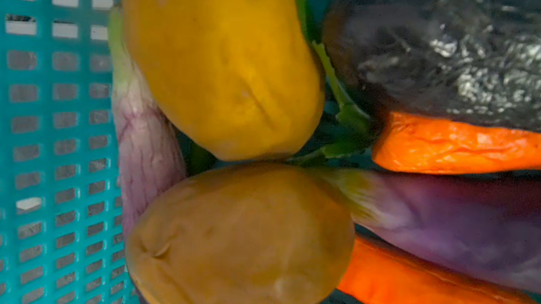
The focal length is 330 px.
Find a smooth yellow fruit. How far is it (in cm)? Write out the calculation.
Position in the image: (219, 48)
Edge pixels: (133, 58), (295, 8)
Size in pixels = √((295 − 133)² + (58 − 8)²) = 170 px
Physical size ≈ 5.3 cm
Distance = focal length × physical size ÷ size in pixels = 330 × 5.3 ÷ 170 = 10.3 cm
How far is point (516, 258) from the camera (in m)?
0.111
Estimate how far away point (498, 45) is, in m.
0.081
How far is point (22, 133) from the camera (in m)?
0.119
